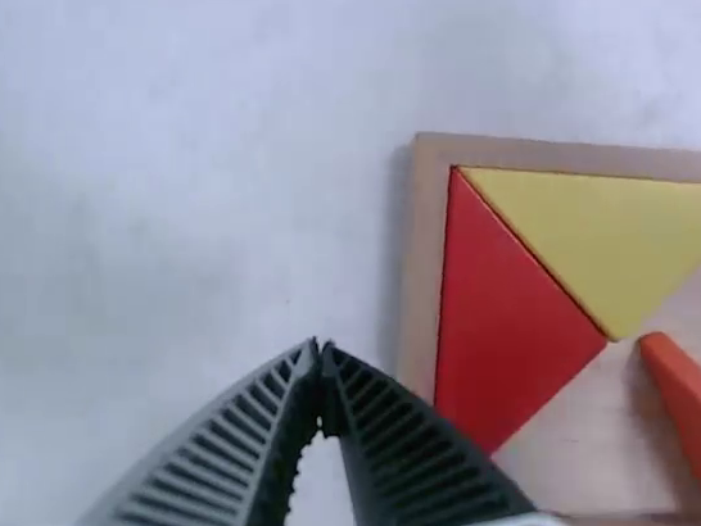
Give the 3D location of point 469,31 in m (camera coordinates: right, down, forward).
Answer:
(0.033, -0.065, 0.164)

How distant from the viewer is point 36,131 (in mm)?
153

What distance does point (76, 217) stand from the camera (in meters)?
0.154

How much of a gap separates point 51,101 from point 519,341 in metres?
0.139

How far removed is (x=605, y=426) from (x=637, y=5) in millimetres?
120

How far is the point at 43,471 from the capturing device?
0.153 m

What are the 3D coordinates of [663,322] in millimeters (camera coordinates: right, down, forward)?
(88, 17, 168)

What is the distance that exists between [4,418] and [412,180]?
0.124 metres

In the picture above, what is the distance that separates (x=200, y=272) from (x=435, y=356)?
2.63 inches

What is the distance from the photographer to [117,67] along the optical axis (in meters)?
0.155

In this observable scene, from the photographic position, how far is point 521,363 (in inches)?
6.21

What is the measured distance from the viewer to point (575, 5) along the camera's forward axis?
0.547 ft

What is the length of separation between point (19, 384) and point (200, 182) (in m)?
0.070

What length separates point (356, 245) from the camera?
0.526 ft

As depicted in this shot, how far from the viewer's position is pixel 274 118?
0.158 m

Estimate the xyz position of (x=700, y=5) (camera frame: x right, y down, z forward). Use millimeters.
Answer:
(102, -75, 170)

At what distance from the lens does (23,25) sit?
15.2 cm

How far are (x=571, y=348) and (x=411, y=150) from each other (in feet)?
0.225
